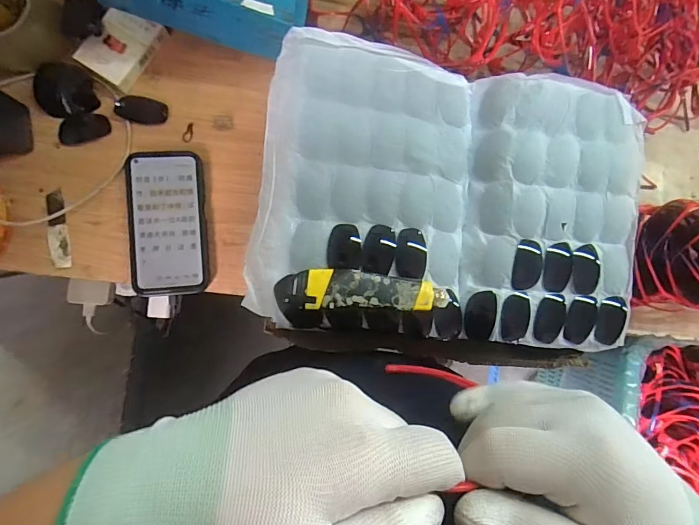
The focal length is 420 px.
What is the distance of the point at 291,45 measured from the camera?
400 mm

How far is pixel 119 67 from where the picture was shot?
20.20 inches

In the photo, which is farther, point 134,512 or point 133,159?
point 133,159

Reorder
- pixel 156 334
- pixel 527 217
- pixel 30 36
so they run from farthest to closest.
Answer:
pixel 156 334
pixel 30 36
pixel 527 217

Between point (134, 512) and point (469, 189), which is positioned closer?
point (134, 512)

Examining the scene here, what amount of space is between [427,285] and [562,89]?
10.31 inches

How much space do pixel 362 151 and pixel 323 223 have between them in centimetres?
8.2

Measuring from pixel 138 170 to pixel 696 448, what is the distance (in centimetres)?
90.8

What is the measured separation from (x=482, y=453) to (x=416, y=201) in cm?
29.7

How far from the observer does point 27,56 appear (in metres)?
0.50

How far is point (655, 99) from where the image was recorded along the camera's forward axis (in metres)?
0.55

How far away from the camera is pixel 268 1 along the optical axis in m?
0.44

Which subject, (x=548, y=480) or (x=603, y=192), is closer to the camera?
(x=548, y=480)

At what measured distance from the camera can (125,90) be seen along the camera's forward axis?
51.8cm

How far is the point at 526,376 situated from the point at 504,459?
3.213 ft

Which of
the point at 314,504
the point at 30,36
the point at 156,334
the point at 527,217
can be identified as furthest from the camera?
the point at 156,334

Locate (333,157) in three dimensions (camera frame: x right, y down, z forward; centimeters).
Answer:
(-1.4, -10.3, 41.7)

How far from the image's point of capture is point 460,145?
0.45 meters

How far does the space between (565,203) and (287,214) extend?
0.30 meters

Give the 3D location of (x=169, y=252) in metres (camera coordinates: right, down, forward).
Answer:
(-0.205, -0.012, 0.509)

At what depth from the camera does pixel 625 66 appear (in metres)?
0.49

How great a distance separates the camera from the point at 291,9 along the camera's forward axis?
0.45 m

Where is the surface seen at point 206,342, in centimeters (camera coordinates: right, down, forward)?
(-40.6, 23.0, 126.3)
